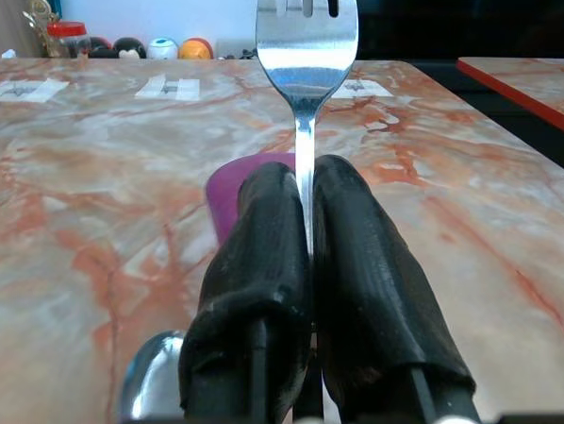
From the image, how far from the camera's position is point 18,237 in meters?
0.28

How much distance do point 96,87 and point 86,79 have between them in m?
0.05

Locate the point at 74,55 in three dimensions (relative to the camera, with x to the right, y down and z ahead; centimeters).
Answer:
(-61.8, -46.4, 112.3)

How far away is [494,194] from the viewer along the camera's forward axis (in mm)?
355

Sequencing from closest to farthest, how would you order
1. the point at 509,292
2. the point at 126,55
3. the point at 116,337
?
the point at 116,337 < the point at 509,292 < the point at 126,55

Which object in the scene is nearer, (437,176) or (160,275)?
(160,275)

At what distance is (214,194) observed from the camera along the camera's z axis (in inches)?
7.32

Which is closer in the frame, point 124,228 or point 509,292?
point 509,292

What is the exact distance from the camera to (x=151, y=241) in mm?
285

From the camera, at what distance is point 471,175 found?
38.7 centimetres

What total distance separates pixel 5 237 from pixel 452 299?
322 mm

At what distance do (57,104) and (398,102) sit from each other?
0.50m

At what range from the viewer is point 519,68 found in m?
0.74

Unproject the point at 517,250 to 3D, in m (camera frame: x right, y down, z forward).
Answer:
(0.180, 0.030, 0.285)

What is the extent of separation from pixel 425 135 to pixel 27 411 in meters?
0.46

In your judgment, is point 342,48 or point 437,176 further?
point 437,176

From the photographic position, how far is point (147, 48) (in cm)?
121.7

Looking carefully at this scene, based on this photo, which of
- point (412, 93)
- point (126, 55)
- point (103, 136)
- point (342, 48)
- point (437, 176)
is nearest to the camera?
point (342, 48)

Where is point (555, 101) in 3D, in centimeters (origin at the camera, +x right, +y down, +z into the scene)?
(41.4, -16.7, 56.1)

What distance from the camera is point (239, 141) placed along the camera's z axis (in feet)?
1.45

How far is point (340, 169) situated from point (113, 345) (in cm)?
18.0

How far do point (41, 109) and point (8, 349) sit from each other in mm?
420

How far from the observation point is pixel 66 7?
3.918ft
